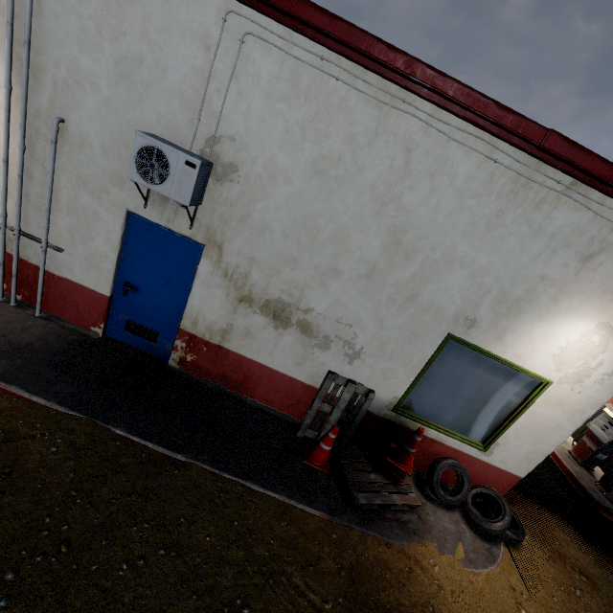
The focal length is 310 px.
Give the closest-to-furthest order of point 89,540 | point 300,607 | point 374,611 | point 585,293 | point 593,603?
1. point 89,540
2. point 300,607
3. point 374,611
4. point 585,293
5. point 593,603

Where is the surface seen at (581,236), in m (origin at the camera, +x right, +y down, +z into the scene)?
(3.33, -0.85, 3.71)

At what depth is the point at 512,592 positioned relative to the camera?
419 centimetres

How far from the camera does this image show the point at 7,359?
3.98m

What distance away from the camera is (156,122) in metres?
3.70

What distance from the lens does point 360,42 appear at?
3152mm

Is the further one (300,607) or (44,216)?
(44,216)

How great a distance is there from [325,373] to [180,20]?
469 cm

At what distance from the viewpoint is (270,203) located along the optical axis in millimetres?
3926

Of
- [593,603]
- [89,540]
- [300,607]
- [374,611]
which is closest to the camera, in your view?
[89,540]

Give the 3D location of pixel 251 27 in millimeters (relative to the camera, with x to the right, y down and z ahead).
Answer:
(-586, -2973, 3264)

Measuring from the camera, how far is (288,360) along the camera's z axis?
479cm

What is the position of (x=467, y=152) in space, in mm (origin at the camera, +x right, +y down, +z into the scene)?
(1842, -1754, 3498)

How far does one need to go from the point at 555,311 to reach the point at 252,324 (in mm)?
4162

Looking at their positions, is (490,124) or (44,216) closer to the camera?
(490,124)

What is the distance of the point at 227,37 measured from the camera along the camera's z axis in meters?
3.32

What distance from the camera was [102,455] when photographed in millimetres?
3512

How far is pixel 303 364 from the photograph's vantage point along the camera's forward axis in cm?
479

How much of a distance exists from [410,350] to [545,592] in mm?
3959

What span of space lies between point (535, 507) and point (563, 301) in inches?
181

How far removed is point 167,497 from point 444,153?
16.4ft

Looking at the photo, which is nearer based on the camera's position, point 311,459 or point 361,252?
point 361,252

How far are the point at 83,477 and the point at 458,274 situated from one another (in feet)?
16.3
